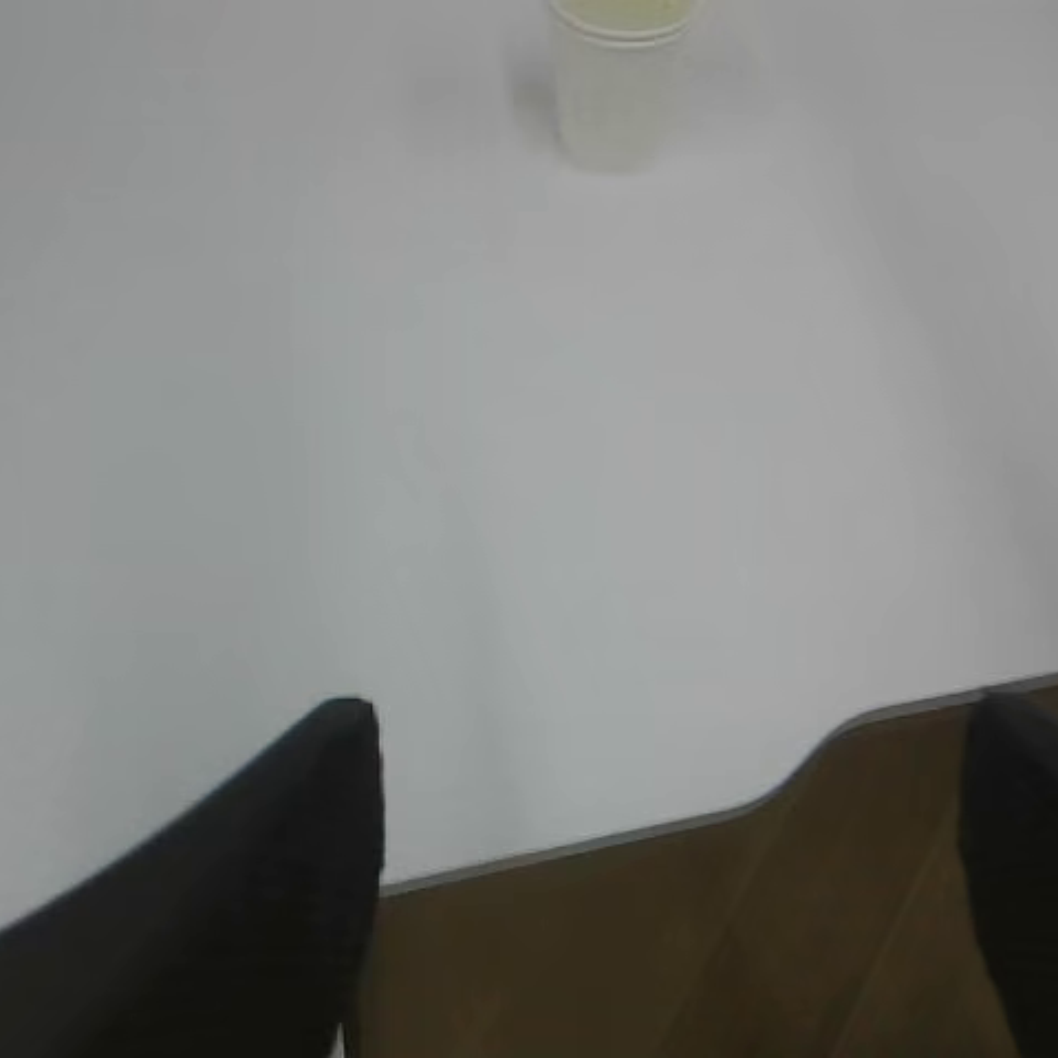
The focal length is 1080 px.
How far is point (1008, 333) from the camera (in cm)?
50.3
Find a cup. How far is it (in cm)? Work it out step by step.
Pixel: (618, 45)
Edge pixels: (556, 85), (675, 85)
Apparent size = 675 - 556 = 119 px
Physical size ≈ 5.6 cm
Distance from the camera = focal length * physical size / apparent size = 1080 * 5.6 / 119 = 50.8 cm
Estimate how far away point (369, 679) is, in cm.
39.3
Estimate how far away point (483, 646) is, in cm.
40.3
